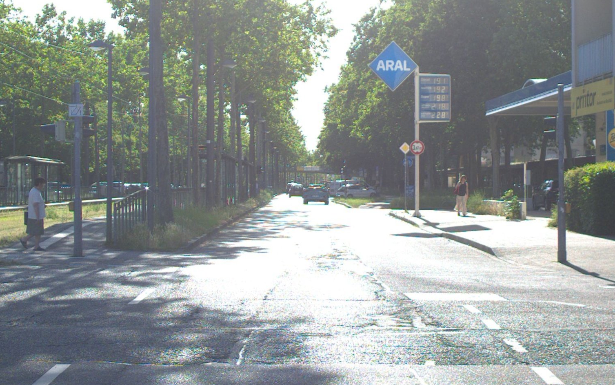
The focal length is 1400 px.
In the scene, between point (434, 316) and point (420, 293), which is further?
point (420, 293)

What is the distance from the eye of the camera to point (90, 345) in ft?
40.0

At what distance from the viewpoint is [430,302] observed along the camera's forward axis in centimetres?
1713

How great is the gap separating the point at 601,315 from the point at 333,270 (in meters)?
8.24

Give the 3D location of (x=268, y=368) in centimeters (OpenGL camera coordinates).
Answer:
(-31, -136, -1097)

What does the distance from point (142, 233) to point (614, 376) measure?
2182 centimetres

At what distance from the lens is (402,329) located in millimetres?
13887

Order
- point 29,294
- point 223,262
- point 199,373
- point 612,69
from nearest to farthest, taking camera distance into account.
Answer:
point 199,373, point 29,294, point 223,262, point 612,69

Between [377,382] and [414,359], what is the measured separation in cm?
156

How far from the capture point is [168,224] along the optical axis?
3506 cm

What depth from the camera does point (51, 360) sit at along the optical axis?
446 inches

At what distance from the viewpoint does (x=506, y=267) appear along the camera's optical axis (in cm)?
2513

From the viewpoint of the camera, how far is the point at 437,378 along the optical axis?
10354 millimetres

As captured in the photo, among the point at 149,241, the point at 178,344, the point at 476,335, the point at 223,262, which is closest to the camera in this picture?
the point at 178,344

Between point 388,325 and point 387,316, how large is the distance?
3.53 ft

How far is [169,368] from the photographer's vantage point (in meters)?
10.9

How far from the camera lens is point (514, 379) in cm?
1046

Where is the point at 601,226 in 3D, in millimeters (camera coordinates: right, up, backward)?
(7711, -882, -36754)

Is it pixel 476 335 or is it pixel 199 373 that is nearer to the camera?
pixel 199 373

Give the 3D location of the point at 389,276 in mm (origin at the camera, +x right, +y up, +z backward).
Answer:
(1316, -1333, -22400)

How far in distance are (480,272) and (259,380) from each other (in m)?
14.3

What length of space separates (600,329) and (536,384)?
3823 millimetres

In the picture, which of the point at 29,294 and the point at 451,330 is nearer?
the point at 451,330
